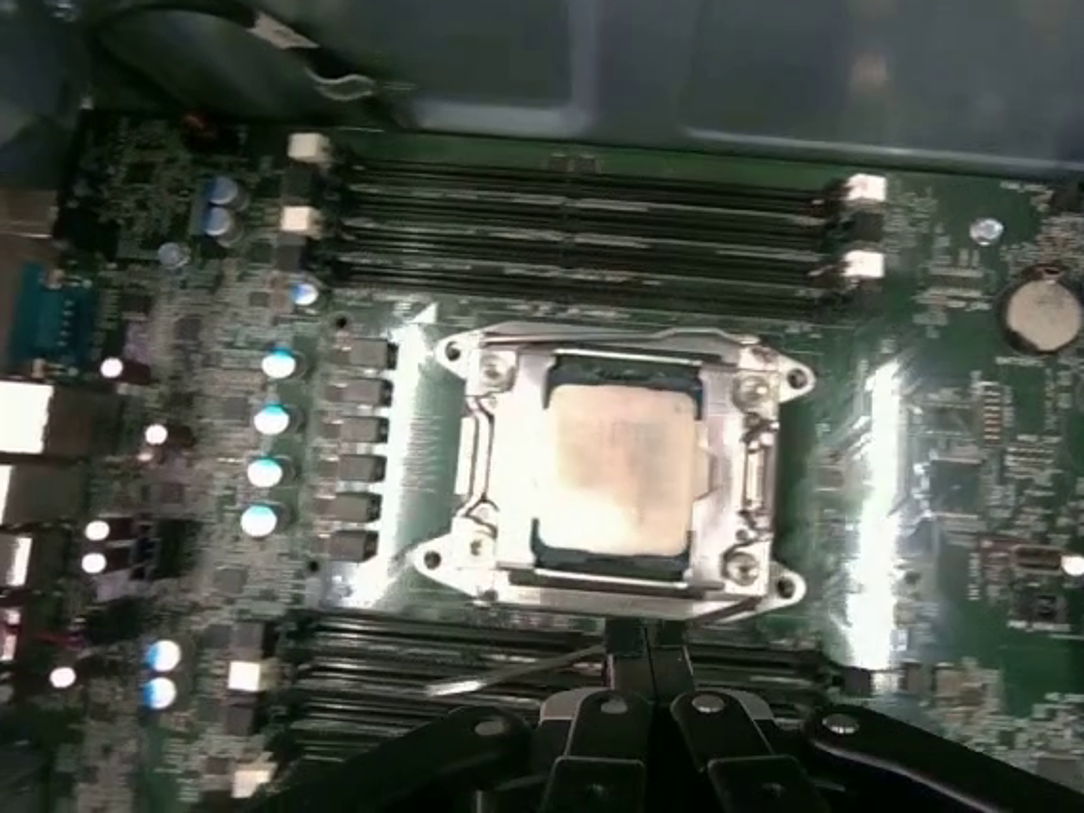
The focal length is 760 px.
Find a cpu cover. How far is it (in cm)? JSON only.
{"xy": [756, 453], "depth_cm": 19.9}
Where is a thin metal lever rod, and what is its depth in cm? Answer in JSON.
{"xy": [506, 676], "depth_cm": 19.6}
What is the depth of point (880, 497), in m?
0.204
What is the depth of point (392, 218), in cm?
21.0
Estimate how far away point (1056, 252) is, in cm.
21.2
